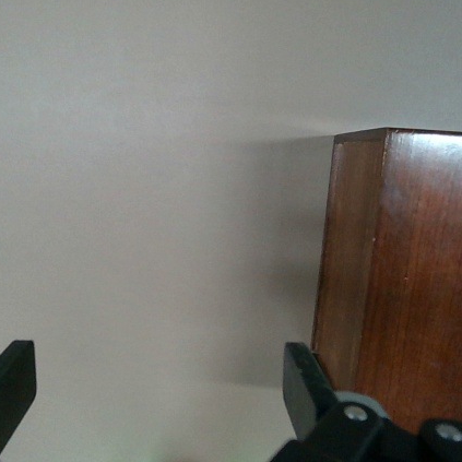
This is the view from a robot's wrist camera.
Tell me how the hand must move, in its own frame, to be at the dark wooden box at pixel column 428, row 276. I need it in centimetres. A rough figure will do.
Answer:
26 right, then 4 down, then 26 forward
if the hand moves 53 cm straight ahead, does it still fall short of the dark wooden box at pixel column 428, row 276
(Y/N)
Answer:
N.
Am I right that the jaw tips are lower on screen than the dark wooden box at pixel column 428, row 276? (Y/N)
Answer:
Y.
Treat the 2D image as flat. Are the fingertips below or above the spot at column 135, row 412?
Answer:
Above.
